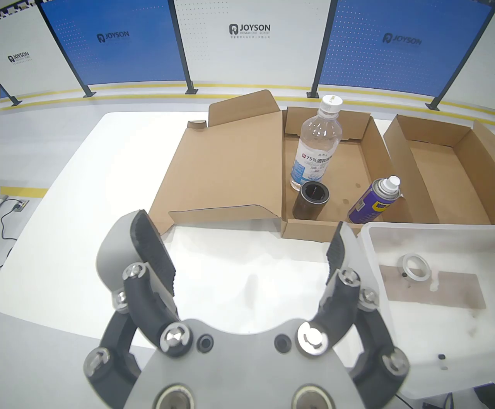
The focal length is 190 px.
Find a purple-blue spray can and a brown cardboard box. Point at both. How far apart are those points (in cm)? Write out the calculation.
Purple-blue spray can: at (371, 202), depth ≈ 29.8 cm
Brown cardboard box: at (228, 163), depth ≈ 40.2 cm
Difference across the image ≈ 25.9 cm
Depth difference = 40.2 - 29.8 = 10.4 cm
Straight-line distance = sqrt(difference across the image^2 + depth difference^2) = sqrt(25.9^2 + 10.4^2) = 27.9 cm
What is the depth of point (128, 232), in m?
0.094
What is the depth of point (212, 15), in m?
1.648
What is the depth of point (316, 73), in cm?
196.0
